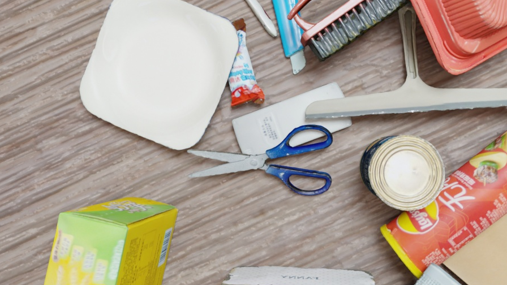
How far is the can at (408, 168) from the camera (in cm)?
55.4
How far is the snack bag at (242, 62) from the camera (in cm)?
61.1
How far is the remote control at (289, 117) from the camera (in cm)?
60.8
